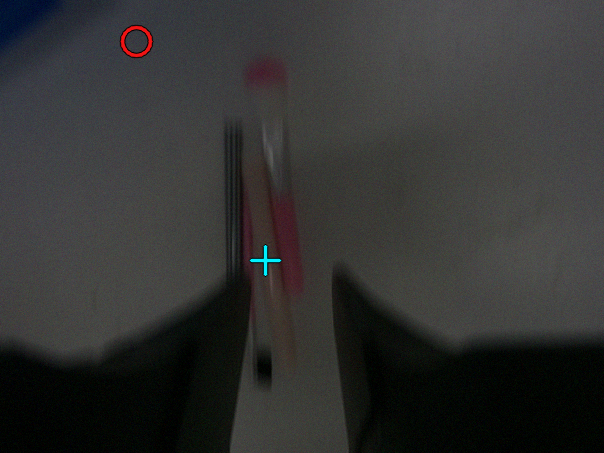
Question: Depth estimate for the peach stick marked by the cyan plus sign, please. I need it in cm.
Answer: 21.4 cm

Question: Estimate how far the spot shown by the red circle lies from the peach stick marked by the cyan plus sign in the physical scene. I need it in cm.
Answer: 13.6 cm

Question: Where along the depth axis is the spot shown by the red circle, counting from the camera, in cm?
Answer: 19.6 cm

